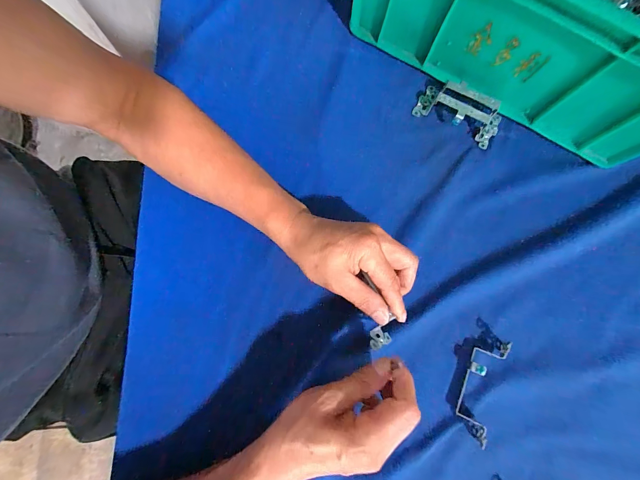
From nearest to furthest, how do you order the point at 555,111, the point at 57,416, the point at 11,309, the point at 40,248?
the point at 11,309, the point at 40,248, the point at 555,111, the point at 57,416

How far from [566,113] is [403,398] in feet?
1.222

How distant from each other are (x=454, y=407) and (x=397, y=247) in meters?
0.189

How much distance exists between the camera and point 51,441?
2.643 feet

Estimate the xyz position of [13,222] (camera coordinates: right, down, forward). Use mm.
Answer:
(-239, -14, 227)

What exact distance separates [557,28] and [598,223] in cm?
22.7

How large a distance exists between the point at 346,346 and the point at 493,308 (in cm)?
17.4

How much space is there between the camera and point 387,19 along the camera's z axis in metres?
0.363

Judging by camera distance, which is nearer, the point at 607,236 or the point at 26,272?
the point at 26,272

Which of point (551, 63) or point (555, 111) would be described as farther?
point (555, 111)

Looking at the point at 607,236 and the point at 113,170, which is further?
the point at 113,170

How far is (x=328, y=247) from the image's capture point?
0.269 m

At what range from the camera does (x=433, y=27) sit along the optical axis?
13.49 inches

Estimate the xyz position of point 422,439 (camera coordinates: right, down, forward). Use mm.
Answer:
(107, 208, 303)

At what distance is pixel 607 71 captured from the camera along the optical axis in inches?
11.14

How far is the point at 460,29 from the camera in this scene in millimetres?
327

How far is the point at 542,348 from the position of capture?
324 millimetres

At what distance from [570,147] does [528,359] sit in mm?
271

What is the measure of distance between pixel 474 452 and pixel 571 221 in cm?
28.6

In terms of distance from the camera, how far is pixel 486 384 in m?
0.319

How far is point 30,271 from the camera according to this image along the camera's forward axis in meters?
0.247

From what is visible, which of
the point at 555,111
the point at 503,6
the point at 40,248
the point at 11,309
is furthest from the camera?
the point at 555,111

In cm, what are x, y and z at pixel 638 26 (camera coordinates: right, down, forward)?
(26.8, -18.0, 24.5)
